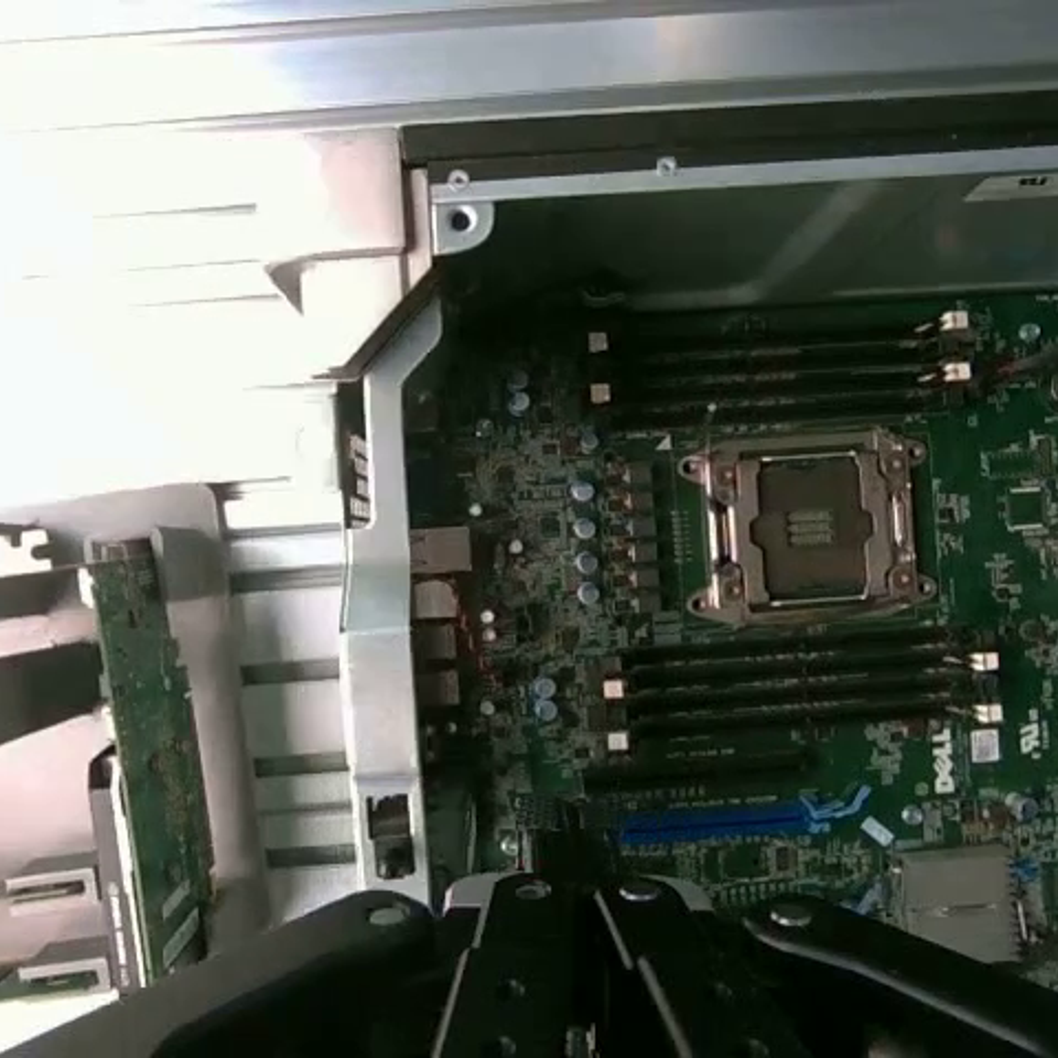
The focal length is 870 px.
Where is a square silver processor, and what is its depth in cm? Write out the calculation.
Position in the image: (807, 508)
Opposite edges: (710, 533), (910, 520)
Size in the image = sqrt((910 - 710)^2 + (533 - 520)^2) = 200 px
True size: about 8.2 cm
Distance from the camera = focal length * true size / size in the image = 870 * 8.2 / 200 = 35.7 cm
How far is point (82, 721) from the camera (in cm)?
36.1
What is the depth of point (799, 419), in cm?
35.6
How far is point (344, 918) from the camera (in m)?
0.098
